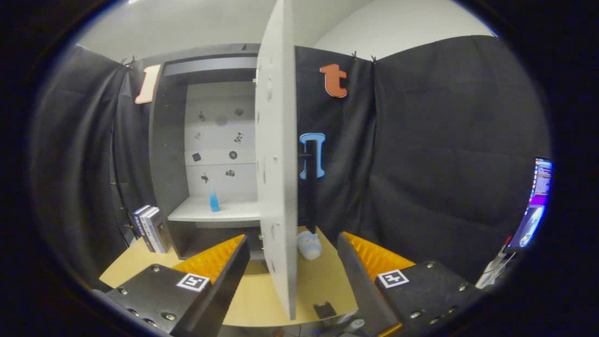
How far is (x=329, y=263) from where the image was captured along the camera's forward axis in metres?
0.68

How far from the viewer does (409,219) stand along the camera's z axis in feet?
2.79

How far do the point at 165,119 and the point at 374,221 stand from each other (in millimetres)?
1348

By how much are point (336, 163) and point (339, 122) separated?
0.28 meters

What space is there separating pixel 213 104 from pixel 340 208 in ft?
3.35

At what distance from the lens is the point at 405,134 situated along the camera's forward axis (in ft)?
2.90

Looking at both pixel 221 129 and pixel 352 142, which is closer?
pixel 221 129

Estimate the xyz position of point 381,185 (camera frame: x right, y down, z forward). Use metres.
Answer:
(0.524, 0.128, 1.053)

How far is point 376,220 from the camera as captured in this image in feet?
3.63

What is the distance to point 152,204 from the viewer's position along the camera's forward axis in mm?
786

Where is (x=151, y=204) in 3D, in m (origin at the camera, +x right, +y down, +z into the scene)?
(-0.897, 0.257, 0.783)

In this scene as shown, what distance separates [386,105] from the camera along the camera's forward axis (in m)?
0.99

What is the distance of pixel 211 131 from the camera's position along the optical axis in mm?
740

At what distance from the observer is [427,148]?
0.76 meters

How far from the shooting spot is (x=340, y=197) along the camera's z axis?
43.99 inches

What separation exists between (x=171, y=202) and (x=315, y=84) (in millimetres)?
1000

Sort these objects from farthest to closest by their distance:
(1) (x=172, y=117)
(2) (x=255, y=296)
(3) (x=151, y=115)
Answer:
(1) (x=172, y=117), (2) (x=255, y=296), (3) (x=151, y=115)

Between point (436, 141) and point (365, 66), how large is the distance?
77.4 centimetres

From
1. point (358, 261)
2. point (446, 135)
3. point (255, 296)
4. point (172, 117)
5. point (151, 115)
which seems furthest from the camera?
point (446, 135)

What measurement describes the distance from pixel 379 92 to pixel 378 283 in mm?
1265

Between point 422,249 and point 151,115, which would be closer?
point 151,115

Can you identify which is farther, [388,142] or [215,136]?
[388,142]

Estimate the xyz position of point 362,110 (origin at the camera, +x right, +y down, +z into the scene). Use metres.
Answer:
(0.408, -0.426, 1.038)
